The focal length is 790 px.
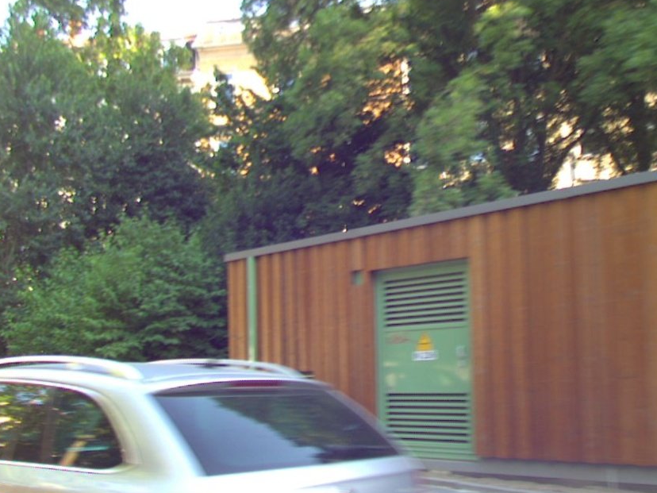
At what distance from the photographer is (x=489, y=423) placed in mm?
8366

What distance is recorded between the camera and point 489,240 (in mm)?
8678

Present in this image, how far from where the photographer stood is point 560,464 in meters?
7.86

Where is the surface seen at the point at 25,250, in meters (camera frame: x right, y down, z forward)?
(-6.95, 0.11, 18.47)

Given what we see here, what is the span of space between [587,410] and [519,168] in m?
10.7

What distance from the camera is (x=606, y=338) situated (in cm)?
765

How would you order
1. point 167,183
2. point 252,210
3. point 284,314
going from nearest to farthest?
1. point 284,314
2. point 252,210
3. point 167,183

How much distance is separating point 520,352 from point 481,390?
2.13 ft

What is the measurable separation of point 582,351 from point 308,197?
30.6 feet

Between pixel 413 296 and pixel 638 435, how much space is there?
3.15m

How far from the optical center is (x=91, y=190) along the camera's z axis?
60.0 ft

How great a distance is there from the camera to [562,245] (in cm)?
805

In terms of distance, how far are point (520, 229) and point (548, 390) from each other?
5.53 ft

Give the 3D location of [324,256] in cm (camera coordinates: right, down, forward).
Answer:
(-4, 13, 1041)

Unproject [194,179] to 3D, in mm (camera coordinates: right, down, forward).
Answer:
(-3458, -1637, 20772)

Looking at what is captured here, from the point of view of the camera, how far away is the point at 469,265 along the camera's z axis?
29.6 feet

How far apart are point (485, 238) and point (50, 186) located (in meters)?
12.4

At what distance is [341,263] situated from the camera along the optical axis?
10.2 metres

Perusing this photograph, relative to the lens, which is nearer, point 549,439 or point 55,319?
point 549,439

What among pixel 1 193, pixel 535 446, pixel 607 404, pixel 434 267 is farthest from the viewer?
pixel 1 193

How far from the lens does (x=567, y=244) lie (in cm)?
802

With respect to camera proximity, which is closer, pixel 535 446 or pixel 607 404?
pixel 607 404

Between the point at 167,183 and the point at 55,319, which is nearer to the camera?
the point at 55,319
